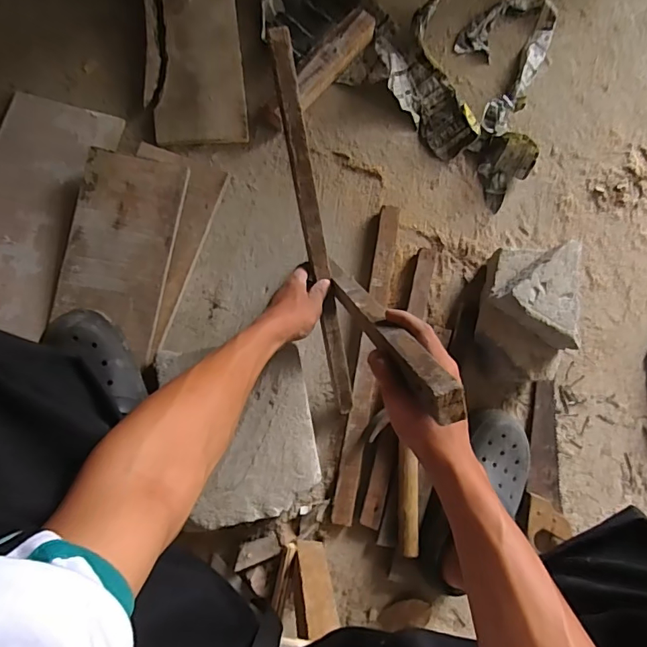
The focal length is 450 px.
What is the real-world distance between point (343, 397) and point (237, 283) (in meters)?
0.250

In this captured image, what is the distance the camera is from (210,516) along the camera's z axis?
60.5 cm

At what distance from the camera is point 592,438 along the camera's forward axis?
2.435 feet

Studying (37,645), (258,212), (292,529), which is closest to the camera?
(37,645)

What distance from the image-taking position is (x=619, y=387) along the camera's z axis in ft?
2.496

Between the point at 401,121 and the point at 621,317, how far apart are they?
0.504 m

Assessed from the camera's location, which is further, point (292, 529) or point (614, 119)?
point (614, 119)

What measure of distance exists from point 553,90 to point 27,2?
3.018 feet

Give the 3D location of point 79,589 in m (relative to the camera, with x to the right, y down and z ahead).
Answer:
(-0.107, 0.117, 0.198)

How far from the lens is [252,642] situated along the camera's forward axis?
38.6cm

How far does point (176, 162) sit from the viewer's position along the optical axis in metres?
0.694

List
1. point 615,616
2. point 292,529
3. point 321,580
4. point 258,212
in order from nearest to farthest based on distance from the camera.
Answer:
point 615,616 < point 321,580 < point 292,529 < point 258,212

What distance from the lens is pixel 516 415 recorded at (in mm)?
734

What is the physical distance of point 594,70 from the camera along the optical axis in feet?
2.703

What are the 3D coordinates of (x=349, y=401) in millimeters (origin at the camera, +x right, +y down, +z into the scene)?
(38, 116, 668)

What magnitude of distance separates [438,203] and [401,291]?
0.172 metres

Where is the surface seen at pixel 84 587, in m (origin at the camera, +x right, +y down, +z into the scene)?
(-0.106, 0.118, 0.201)

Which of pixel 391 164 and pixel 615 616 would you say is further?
pixel 391 164

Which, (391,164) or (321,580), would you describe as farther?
(391,164)

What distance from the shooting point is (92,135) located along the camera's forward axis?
71.7 centimetres

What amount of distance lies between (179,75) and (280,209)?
0.269m

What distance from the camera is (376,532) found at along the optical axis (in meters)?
0.676

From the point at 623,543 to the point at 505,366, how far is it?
11.44 inches
